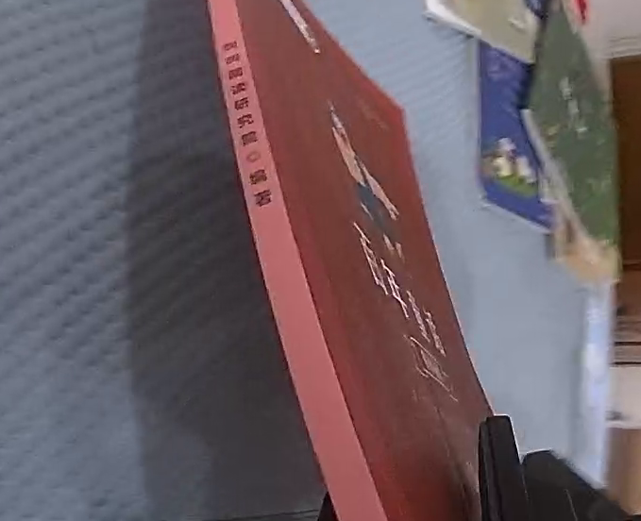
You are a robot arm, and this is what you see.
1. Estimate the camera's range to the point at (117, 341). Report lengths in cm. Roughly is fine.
17
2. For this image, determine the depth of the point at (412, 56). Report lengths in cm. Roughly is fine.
30
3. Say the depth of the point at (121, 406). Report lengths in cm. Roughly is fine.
16
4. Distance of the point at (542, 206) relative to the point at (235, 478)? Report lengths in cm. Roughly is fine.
33
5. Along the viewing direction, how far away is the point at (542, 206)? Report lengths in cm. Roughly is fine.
43
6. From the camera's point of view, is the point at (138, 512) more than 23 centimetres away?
no
